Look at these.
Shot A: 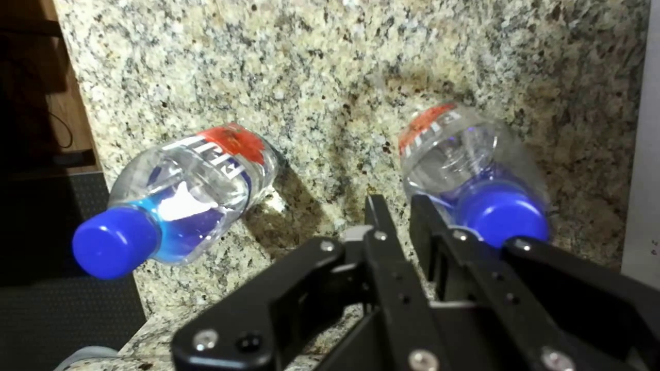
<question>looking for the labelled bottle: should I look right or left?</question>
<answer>left</answer>
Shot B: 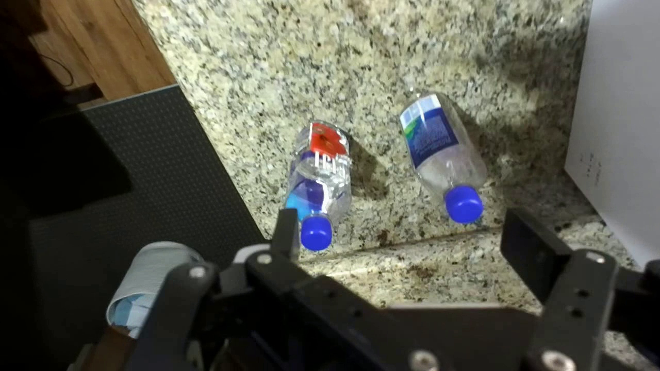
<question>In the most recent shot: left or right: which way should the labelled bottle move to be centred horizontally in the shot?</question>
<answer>left</answer>
